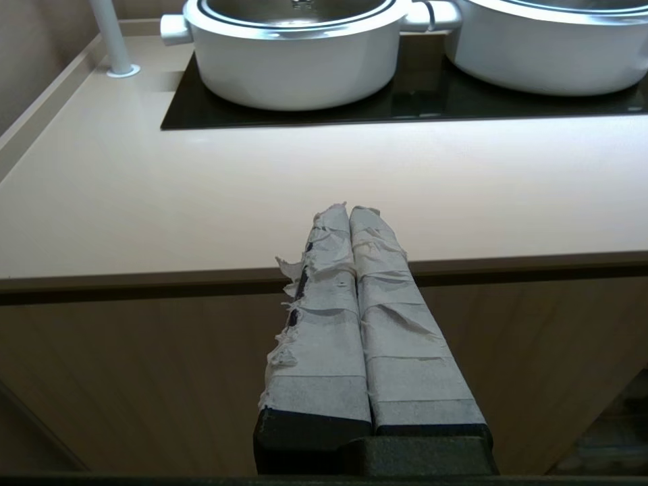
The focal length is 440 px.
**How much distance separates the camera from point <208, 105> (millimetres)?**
It's 660 millimetres away.

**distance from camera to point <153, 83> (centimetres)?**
Depth: 72.7 centimetres.

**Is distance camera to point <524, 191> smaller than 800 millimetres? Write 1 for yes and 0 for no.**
1

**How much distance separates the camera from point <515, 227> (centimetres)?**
Around 45.8 centimetres.

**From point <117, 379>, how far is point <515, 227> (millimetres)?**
Roughly 479 millimetres in a straight line.

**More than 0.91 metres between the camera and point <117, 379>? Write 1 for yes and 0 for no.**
0

